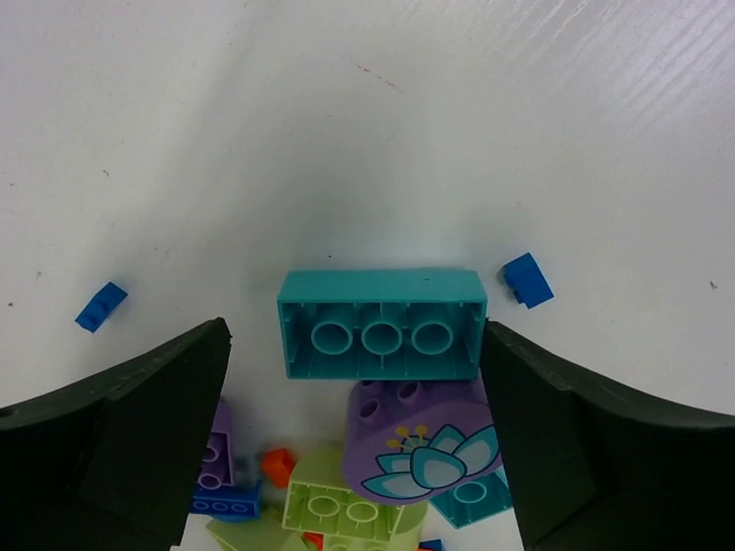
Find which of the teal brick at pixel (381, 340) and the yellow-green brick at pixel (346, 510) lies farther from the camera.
I'd go with the yellow-green brick.
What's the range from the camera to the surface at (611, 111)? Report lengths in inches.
Approximately 5.1 in.
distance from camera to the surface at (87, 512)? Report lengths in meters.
Estimated at 0.076 m.
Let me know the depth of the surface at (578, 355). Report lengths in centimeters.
16.9 cm from the camera.
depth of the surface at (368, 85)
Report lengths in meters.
Its depth is about 0.128 m.
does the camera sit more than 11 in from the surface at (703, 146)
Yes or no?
No.
